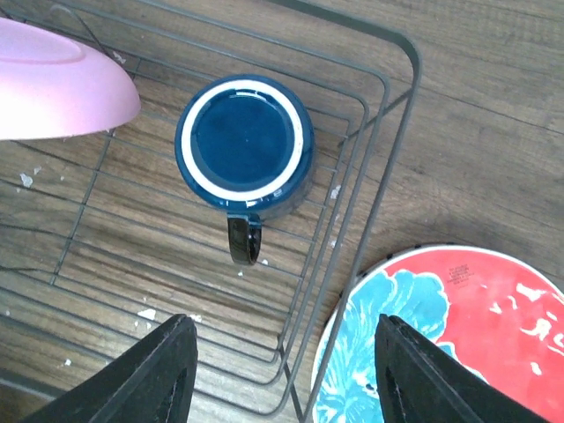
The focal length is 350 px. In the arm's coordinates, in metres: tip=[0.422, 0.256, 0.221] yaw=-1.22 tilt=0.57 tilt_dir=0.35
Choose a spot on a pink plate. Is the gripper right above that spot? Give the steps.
Pink plate: pixel (62, 88)
Spot straight below the gripper: (284, 282)
Offset right in the image: about -0.123 m
Offset up in the image: about 0.113 m
Image right, in the arm's axes = (cos(yaw), sin(yaw)) = (cos(-1.22), sin(-1.22)) = (0.344, -0.939)
Image up, in the arm's axes = (-sin(yaw), cos(yaw)) = (0.939, 0.344)
Move = offset right * image right + offset up * image up = -0.123 * (0.344, -0.939) + 0.113 * (0.939, 0.344) = (0.064, 0.154) m
New position = tip + move = (0.422, 0.256) + (0.064, 0.154) = (0.486, 0.410) m
Distance to move = sqrt(0.064^2 + 0.154^2) = 0.167 m
Lined up (within 0.02 m)? 0.167 >= 0.02, so no
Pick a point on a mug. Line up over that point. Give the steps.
Mug: pixel (245, 143)
Spot straight below the gripper: (284, 282)
Offset right in the image: about -0.023 m
Offset up in the image: about 0.087 m
Image right, in the arm's axes = (cos(yaw), sin(yaw)) = (cos(-1.22), sin(-1.22)) = (0.344, -0.939)
Image up, in the arm's axes = (-sin(yaw), cos(yaw)) = (0.939, 0.344)
Move = offset right * image right + offset up * image up = -0.023 * (0.344, -0.939) + 0.087 * (0.939, 0.344) = (0.074, 0.052) m
New position = tip + move = (0.422, 0.256) + (0.074, 0.052) = (0.496, 0.308) m
Distance to move = sqrt(0.074^2 + 0.052^2) = 0.090 m
Lined up before the move (within 0.02 m)? 0.090 >= 0.02, so no
